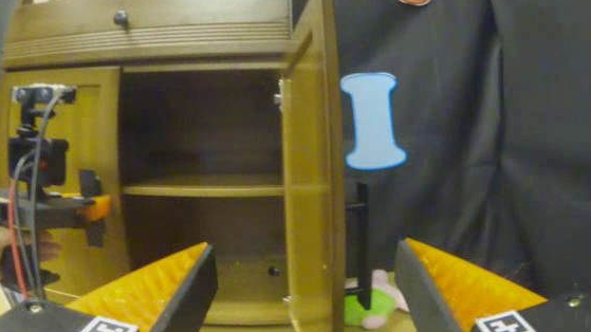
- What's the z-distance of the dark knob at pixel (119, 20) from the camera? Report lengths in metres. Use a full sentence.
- The camera depth at the dark knob at pixel (119, 20) is 0.451 meters.
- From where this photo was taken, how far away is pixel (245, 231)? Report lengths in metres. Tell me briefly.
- Pixel (245, 231) sits 0.885 meters from the camera.
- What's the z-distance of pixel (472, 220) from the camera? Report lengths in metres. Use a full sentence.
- From the viewpoint of this photo, pixel (472, 220) is 0.991 meters away.
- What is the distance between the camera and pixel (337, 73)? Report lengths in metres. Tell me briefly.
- The distance from the camera to pixel (337, 73) is 0.237 meters.
